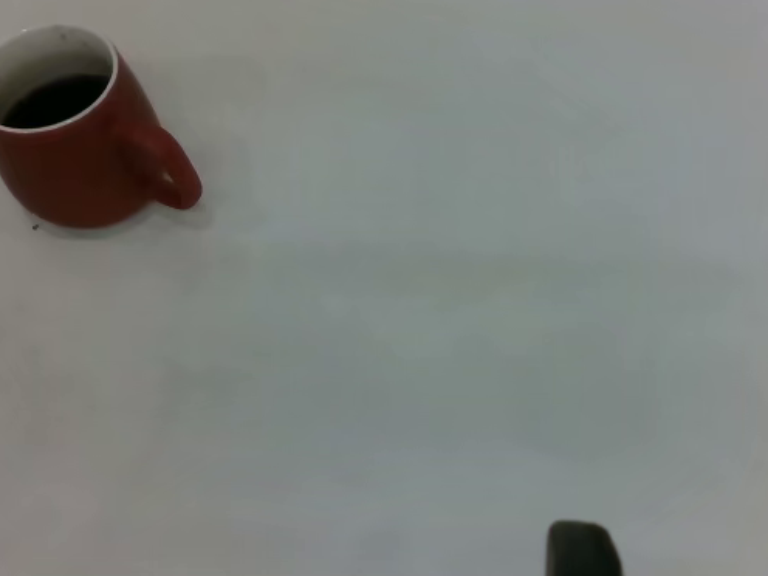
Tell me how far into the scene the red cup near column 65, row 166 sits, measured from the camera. Approximately 525 mm
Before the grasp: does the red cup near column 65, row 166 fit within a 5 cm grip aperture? No
